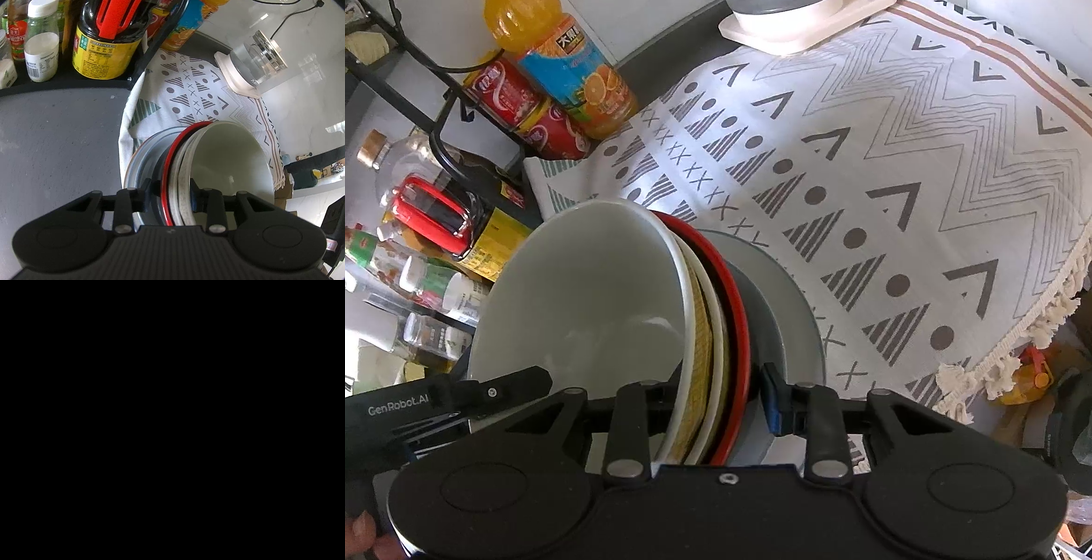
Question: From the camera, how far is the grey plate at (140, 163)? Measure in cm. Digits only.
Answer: 18.8

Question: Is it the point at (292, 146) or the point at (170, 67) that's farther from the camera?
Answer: point at (292, 146)

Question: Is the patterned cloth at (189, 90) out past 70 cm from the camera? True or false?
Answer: False

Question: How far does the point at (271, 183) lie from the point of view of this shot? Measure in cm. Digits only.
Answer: 18.3

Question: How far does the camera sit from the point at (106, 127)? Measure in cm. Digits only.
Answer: 23.2

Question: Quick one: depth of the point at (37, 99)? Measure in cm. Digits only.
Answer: 17.7

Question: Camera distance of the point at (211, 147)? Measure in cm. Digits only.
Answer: 20.2

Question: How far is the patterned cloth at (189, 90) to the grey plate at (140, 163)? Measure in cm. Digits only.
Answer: 23.1

